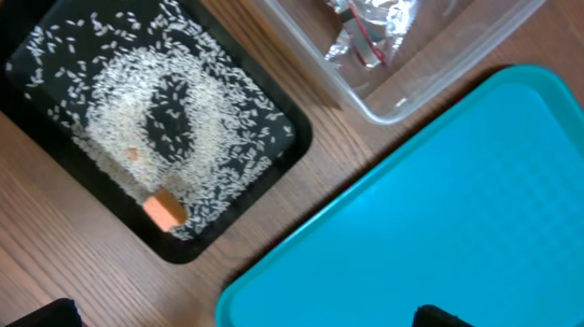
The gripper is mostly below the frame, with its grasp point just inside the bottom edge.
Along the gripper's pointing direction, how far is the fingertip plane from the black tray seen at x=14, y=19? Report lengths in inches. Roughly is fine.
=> roughly 11 in
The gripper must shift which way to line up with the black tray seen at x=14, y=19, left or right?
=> left
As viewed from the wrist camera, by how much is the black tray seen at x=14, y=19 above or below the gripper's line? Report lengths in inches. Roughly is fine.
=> 3 in up
